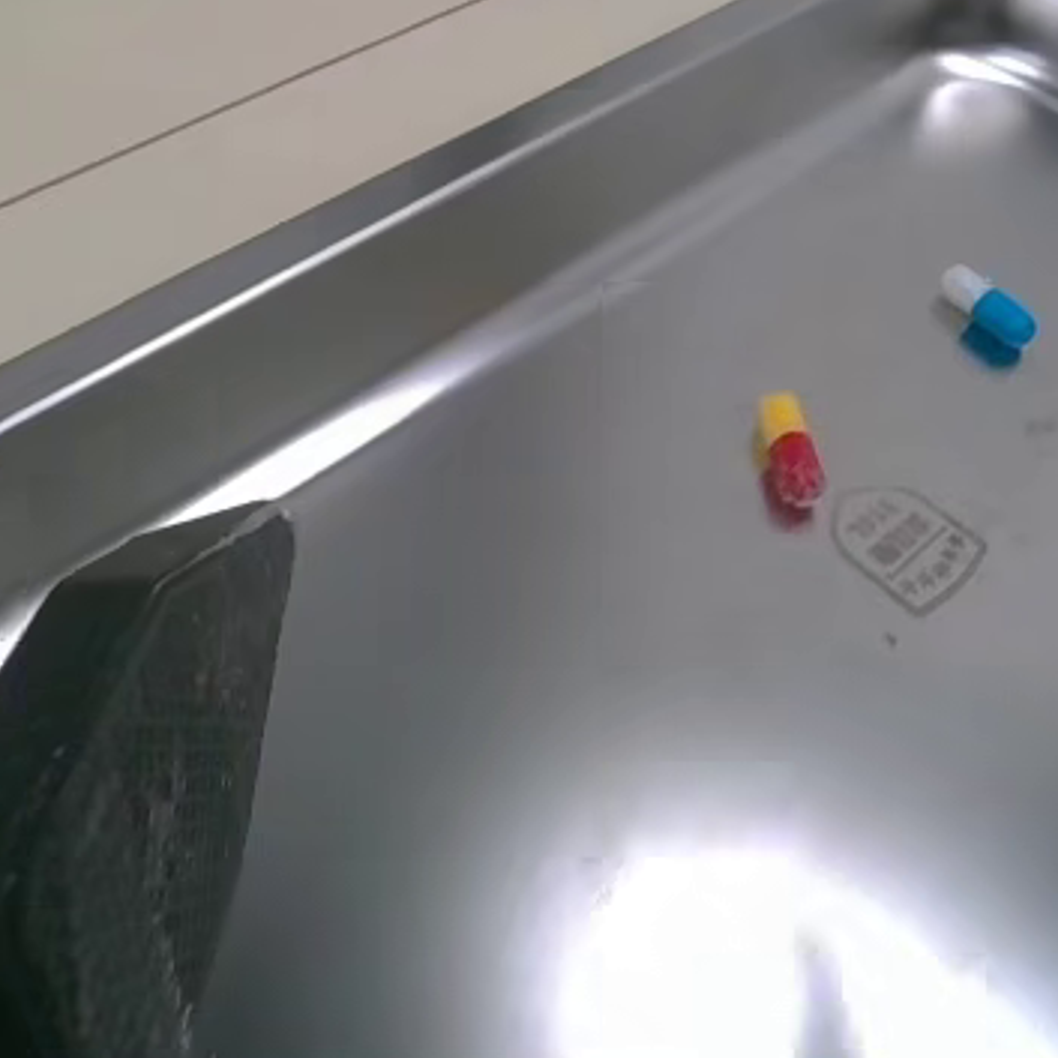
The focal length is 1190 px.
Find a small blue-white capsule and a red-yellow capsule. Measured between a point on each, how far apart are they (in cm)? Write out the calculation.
Small blue-white capsule: pixel (972, 292), depth ≈ 22.2 cm
Red-yellow capsule: pixel (792, 469), depth ≈ 19.0 cm
Gap across the image ≈ 5.0 cm
Depth gap = 22.2 - 19.0 = 3.2 cm
Total distance = √(gap across the image² + depth gap²) = √(5.0² + 3.2²) = 5.9 cm
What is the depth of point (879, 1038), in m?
0.139
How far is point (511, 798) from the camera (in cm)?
15.6
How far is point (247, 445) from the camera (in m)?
0.187
